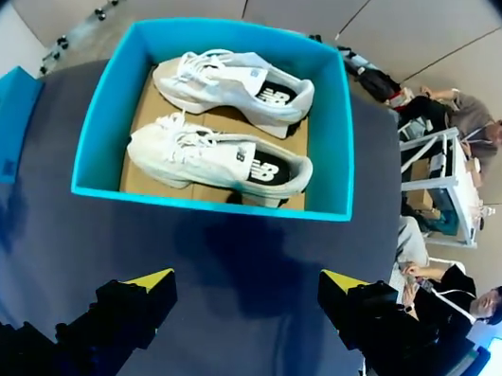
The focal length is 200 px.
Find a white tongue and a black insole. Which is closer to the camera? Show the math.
White tongue: pixel (236, 154), depth ≈ 25.2 cm
Black insole: pixel (269, 170), depth ≈ 31.7 cm
Comparison: 25.2 < 31.7
Closer: white tongue
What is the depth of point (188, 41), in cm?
26.5
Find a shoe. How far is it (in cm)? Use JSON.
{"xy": [198, 83], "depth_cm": 26.4}
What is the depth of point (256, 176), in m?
0.314
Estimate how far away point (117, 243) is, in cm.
31.6
